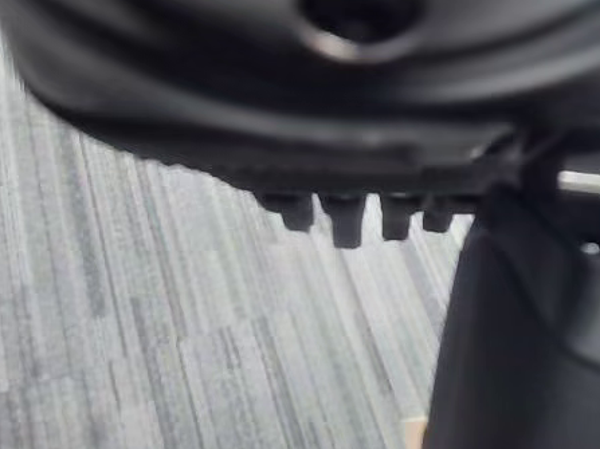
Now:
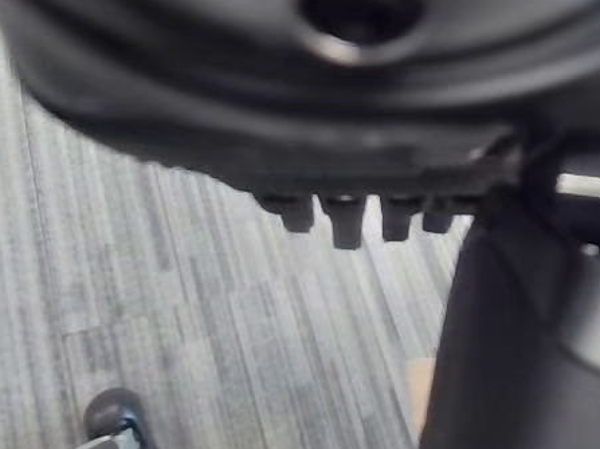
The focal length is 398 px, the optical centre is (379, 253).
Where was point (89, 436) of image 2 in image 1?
out of view
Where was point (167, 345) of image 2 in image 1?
[97, 413]
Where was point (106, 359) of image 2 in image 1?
[16, 435]
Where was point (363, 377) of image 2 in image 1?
[349, 440]
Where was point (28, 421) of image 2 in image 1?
out of view
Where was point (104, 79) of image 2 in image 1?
on the gripper
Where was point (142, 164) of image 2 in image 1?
[77, 185]
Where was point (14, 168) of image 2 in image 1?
out of view
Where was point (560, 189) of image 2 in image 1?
moved
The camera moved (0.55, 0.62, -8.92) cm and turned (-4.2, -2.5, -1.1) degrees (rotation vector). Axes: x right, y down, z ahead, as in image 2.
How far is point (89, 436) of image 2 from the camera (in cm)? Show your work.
In image 1: out of view, so can't triangulate
Estimated depth ≈ 44.3 cm
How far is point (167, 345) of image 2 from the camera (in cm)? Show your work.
In image 1: (97, 413)
Lens distortion: small
Corrected for the turn = (97, 413) rotated by (4.2, 2.5, 1.1) degrees = (126, 371)
Disparity in x = 126 - 167 = -41 px
Pixels from centre = 126 - 379 = -253 px
Depth = (focal length * move right - pixels from centre * move ahead) / disparity = (398 * 0.55 - (-253) * (-8.92)) / (-41) = (218.9 - 2256.76) / (-41) = -2037.86 / (-41) = 49.7 cm
